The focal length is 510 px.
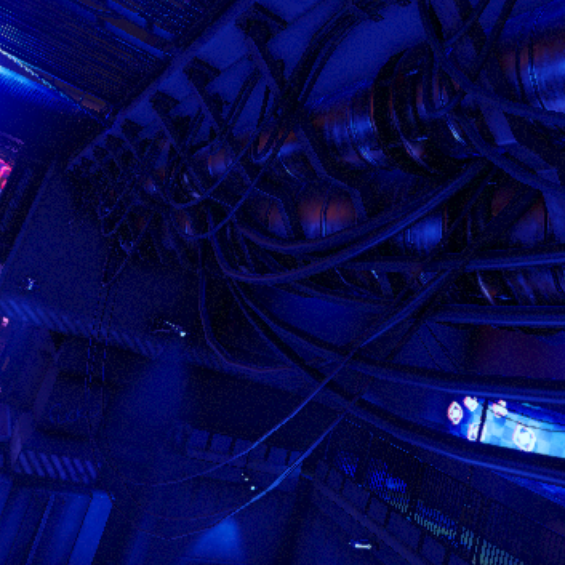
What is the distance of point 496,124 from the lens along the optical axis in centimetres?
293

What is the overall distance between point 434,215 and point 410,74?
139 cm

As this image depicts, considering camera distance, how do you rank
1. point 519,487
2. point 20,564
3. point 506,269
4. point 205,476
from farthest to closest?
point 519,487 → point 205,476 → point 20,564 → point 506,269

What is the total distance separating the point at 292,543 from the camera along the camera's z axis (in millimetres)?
22019

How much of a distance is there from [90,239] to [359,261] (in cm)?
1390

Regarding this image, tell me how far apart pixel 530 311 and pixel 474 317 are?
45 cm

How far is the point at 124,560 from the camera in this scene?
1927cm

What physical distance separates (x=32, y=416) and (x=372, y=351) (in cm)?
1347

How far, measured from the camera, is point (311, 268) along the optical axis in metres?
5.21

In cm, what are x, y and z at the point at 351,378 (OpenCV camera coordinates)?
(293, 387, 2289)

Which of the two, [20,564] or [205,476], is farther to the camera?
[205,476]

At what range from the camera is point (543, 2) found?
3.18 metres

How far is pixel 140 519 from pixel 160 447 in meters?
2.33

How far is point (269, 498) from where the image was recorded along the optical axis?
21.6 meters

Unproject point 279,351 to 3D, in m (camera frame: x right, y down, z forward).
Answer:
(-0.04, 0.69, 5.70)

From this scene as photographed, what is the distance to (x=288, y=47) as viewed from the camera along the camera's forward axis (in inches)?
184

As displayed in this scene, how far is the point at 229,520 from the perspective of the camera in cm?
2078

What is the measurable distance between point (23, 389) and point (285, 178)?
34278 mm

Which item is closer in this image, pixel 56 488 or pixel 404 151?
pixel 404 151

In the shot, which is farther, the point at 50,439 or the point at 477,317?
the point at 50,439

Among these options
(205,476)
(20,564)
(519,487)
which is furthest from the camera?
(519,487)

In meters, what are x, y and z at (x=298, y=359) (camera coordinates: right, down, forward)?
(0.16, 0.73, 5.40)

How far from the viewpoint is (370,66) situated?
15.0 ft
